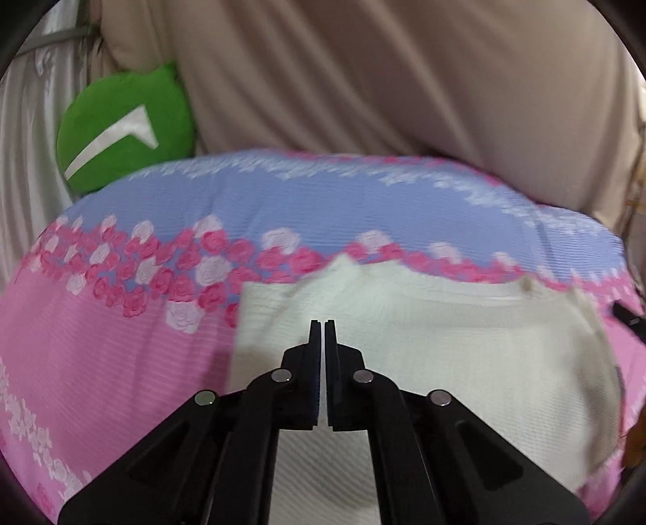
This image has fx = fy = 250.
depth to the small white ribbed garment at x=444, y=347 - 146 mm
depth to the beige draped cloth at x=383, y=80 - 324 mm
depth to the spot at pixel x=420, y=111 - 353 mm
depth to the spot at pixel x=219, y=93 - 355 mm
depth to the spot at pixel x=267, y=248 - 236 mm
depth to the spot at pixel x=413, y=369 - 136 mm
